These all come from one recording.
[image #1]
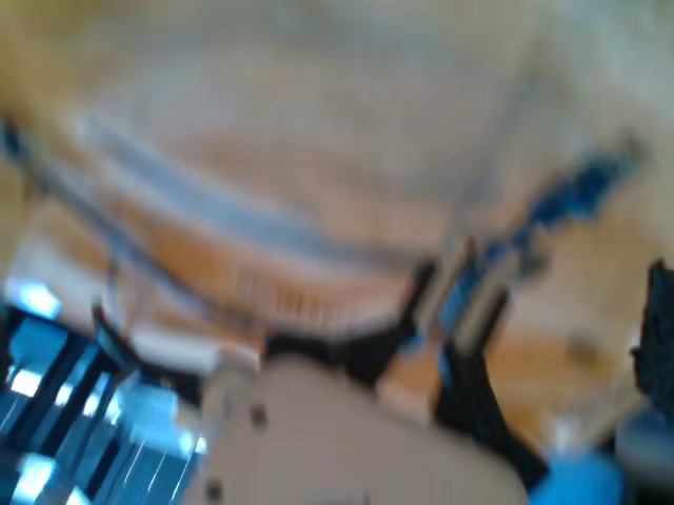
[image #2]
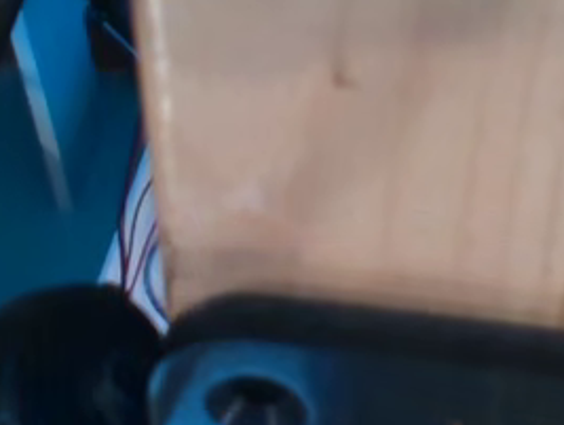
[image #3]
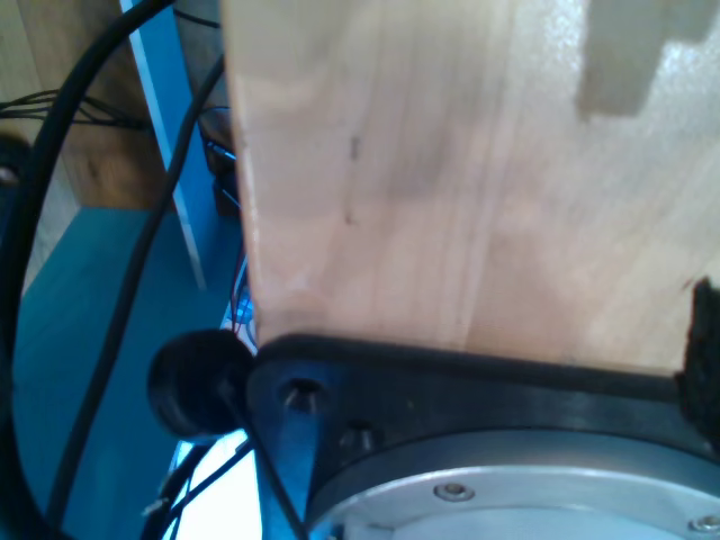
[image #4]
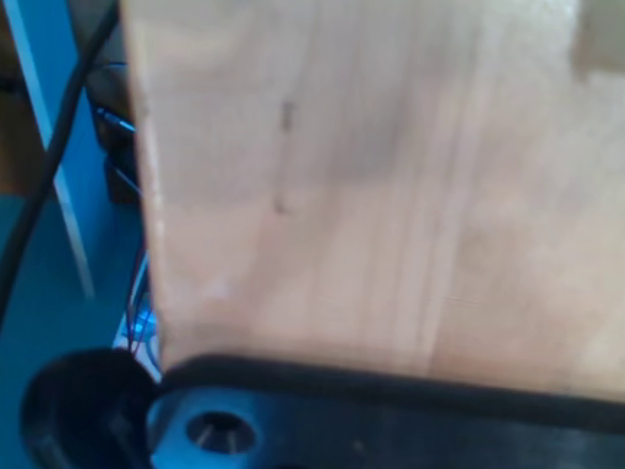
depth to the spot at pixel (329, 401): 14 centimeters
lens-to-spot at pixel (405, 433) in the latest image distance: 15 centimeters
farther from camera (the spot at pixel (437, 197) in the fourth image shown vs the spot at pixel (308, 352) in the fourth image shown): The spot at pixel (308, 352) in the fourth image shown
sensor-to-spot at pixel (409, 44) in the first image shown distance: 28 centimeters
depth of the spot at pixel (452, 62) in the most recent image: 11 centimeters
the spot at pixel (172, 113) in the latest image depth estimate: 11 centimeters
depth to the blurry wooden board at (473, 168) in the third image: 11 centimeters
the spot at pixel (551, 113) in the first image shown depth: 29 centimeters
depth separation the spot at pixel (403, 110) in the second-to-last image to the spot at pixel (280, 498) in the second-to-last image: 6 centimeters
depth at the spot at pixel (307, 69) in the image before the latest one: 10 centimeters
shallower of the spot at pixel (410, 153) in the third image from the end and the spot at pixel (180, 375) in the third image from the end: The spot at pixel (410, 153) in the third image from the end
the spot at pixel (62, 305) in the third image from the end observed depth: 17 centimeters
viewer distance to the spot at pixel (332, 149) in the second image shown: 13 centimeters
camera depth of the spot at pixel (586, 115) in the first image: 29 centimeters
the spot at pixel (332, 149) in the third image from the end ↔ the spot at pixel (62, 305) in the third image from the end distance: 5 centimeters
